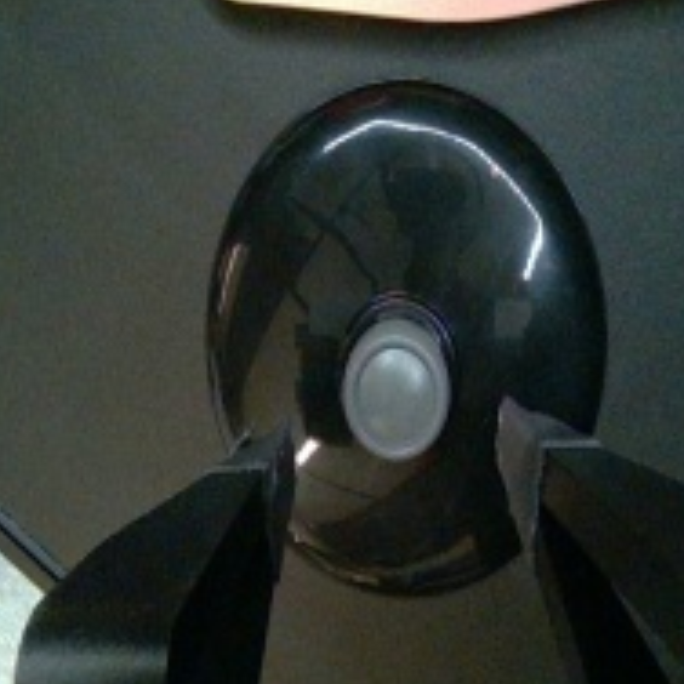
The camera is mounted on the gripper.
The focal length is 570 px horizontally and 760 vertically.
Find the depth of the surface at (576, 496). Give it in centimeters. Leave out the unit.
10.0
What's the 3D distance the surface at (150, 674) to the surface at (49, 623)? Give it in centimeters. Leave out the unit.
1.5
From where this photo was taken, how far away is the surface at (49, 623)? Give it in centimeters. Leave out the unit.
7.3
What distance is the surface at (638, 518) from the camera at? Give it in centimeters. Leave out the unit.
8.5
From this vantage point, how far off is the surface at (653, 674)? Give it in centimeters. Leave out the unit.
10.0
